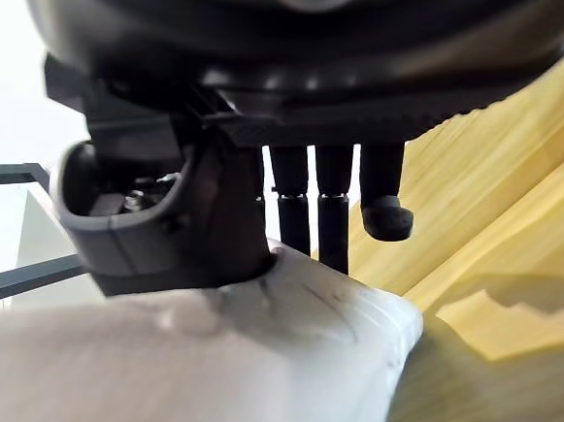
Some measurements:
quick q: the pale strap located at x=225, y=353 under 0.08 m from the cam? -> yep
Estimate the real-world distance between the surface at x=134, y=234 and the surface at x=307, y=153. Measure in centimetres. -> about 10 cm
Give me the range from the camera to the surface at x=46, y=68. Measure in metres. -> about 0.05 m
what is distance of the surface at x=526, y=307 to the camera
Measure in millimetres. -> about 89 mm
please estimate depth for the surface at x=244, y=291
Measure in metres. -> about 0.07 m
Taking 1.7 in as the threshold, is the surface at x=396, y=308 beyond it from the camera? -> yep
